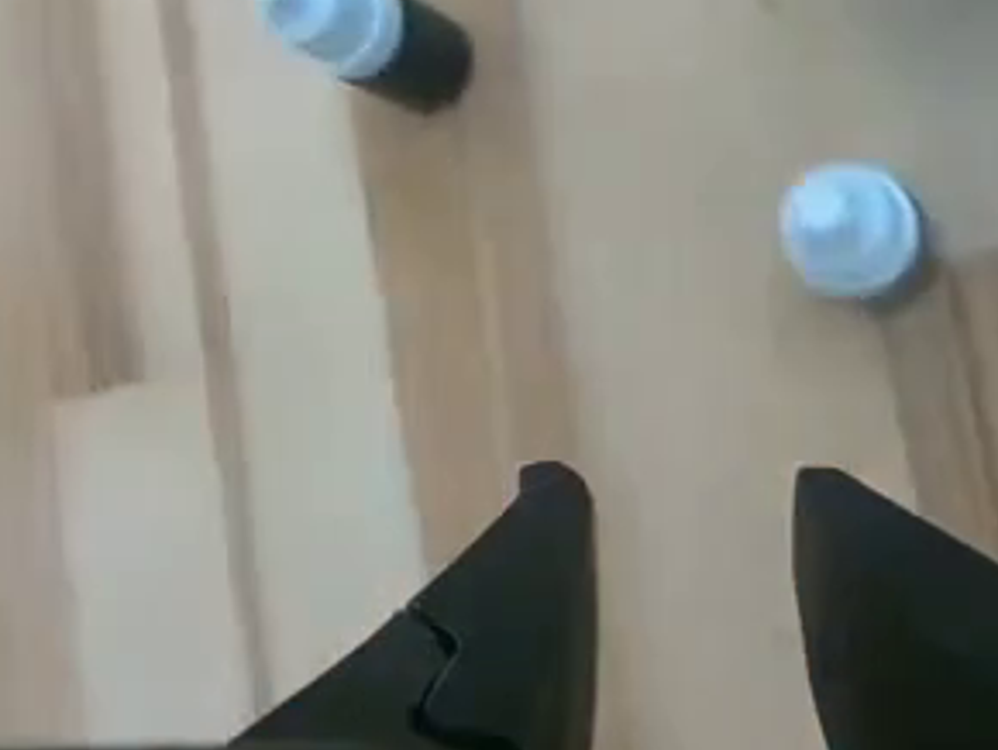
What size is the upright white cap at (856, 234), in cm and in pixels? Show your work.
Actual size ~ 1.8 cm
Opposite edges: (856, 163), (856, 301)
Size in the image = 301 - 163 = 138 px
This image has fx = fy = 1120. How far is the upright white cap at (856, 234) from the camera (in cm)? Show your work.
Depth = focal length * actual size / size in the image = 1120 * 1.8 / 138 = 14.6 cm
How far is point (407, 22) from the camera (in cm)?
19.2
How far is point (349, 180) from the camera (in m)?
0.22
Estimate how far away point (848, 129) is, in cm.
18.5
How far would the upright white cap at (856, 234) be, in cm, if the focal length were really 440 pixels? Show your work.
Depth = focal length * actual size / size in the image = 440 * 1.8 / 138 = 5.7 cm
